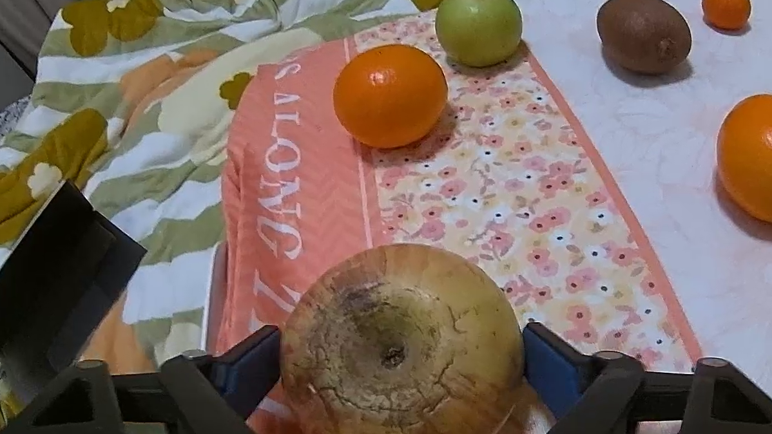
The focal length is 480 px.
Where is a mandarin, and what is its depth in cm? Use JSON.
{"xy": [390, 93], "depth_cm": 22.8}
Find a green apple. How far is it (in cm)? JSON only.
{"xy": [475, 20], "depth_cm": 25.7}
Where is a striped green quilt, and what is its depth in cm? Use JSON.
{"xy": [143, 78], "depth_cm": 76.5}
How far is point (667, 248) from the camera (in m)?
0.177
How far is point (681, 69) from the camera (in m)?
0.240
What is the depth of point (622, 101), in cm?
23.6
